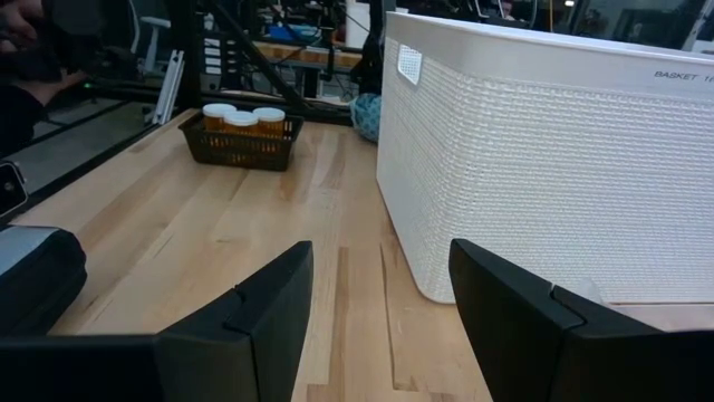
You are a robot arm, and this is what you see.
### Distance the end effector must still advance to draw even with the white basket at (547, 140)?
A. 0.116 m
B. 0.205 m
A

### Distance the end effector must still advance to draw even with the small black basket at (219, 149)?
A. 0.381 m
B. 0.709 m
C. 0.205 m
A

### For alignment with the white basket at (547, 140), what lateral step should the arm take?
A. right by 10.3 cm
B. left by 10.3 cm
A

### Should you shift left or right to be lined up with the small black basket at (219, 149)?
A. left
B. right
A

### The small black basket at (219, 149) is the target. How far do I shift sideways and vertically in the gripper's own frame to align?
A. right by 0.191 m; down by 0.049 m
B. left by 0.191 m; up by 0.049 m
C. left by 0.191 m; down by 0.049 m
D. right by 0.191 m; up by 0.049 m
C

